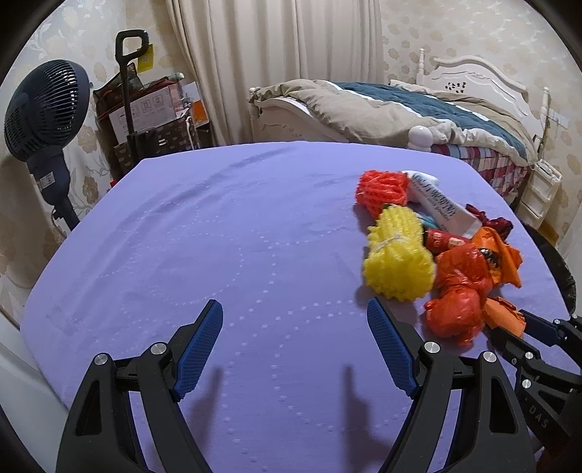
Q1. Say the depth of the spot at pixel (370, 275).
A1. 15.5cm

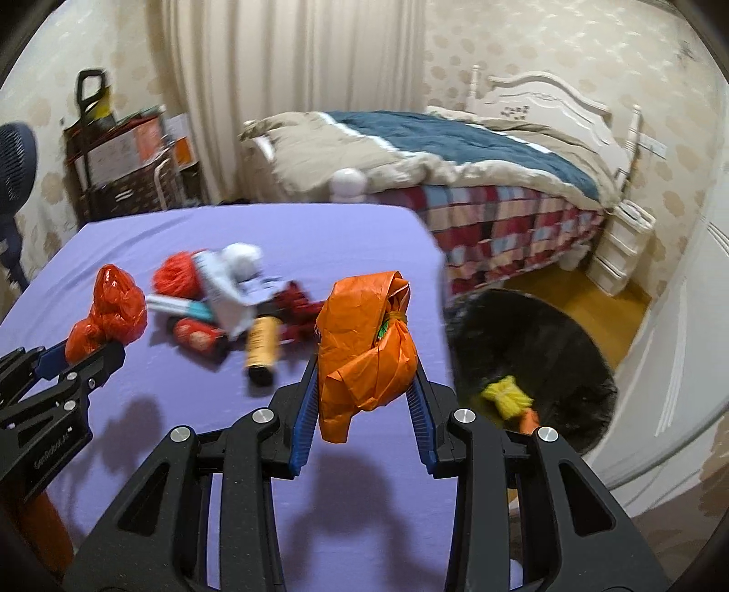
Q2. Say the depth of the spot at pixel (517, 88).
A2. 157.2cm

